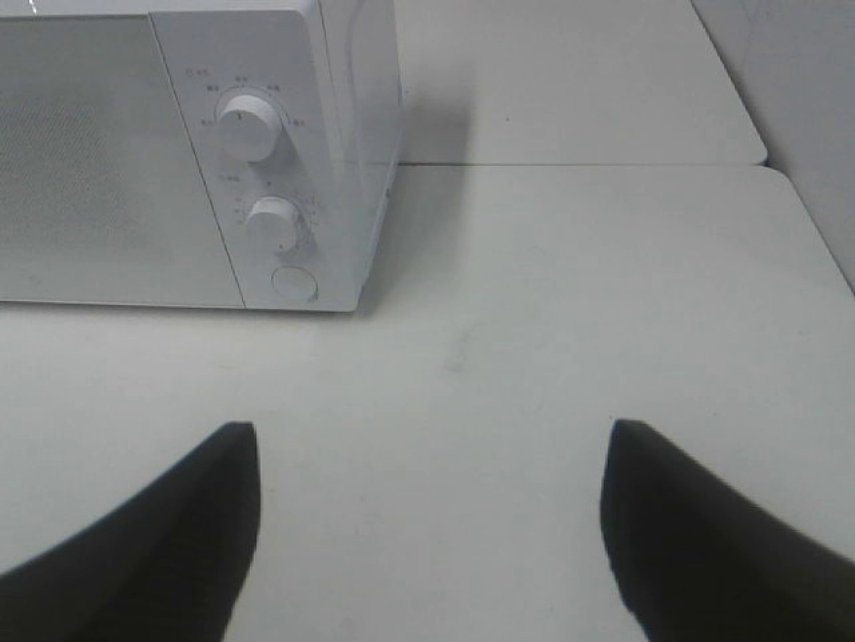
Input: I want a half-size crop that includes the round button at (247, 119). Which half do I discard, right or left?
Output: Right
Input: Which half of the picture would contain the round button at (247, 119), right or left, after a flip that keeps the left and right edges where they are?
Output: Left
